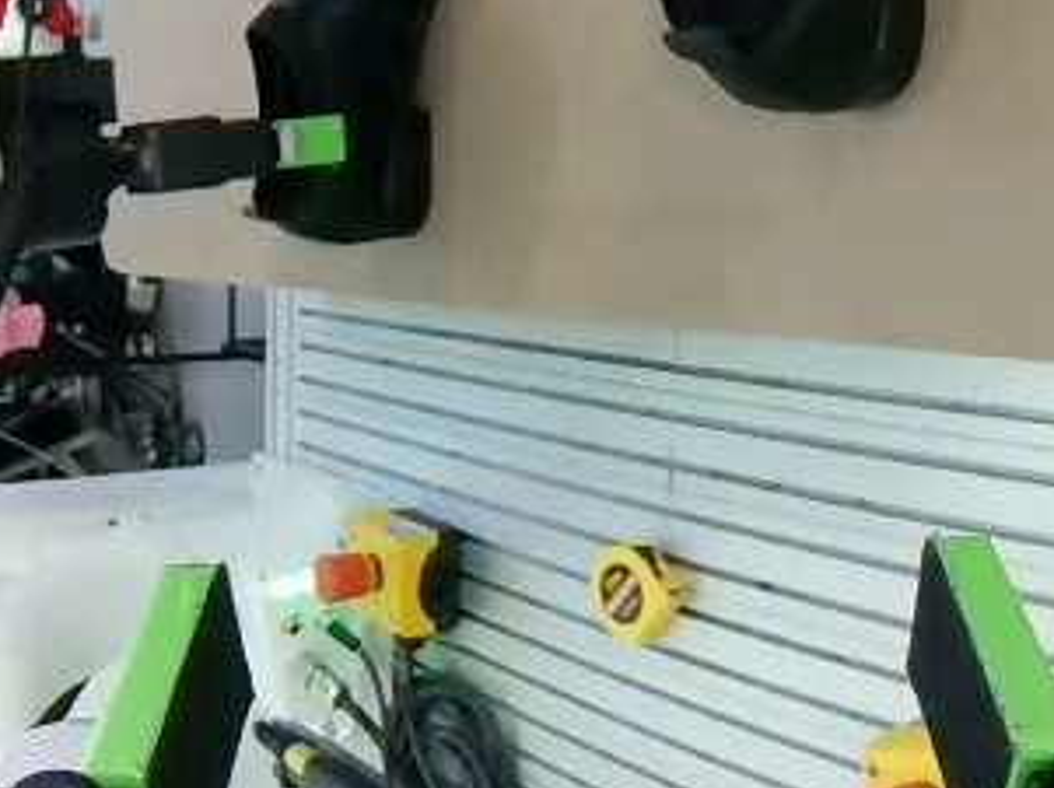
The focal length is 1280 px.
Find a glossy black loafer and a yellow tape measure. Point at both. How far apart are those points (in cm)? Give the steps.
Glossy black loafer: at (334, 47), depth ≈ 67.2 cm
Yellow tape measure: at (639, 590), depth ≈ 77.1 cm
Gap in the image plane ≈ 36.5 cm
Depth gap = 77.1 − 67.2 = 9.9 cm
Total distance = √(gap in the image plane² + depth gap²) = √(36.5² + 9.9²) = 37.8 cm
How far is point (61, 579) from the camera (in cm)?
87.0
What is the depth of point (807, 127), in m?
0.524
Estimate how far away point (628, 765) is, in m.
0.802
